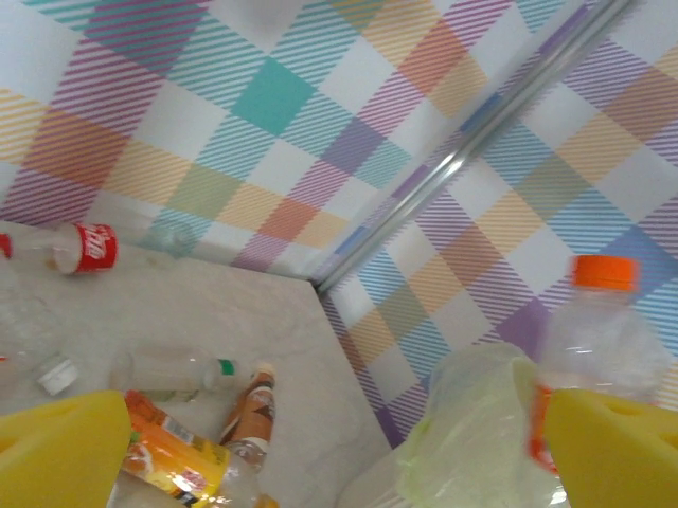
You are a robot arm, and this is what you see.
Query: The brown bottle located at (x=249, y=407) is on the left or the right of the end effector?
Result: I'm going with left.
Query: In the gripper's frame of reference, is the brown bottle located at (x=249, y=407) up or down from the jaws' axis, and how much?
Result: Go 30.9 centimeters down.
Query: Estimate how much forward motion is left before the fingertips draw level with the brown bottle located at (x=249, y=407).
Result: Around 29.8 centimeters to go.
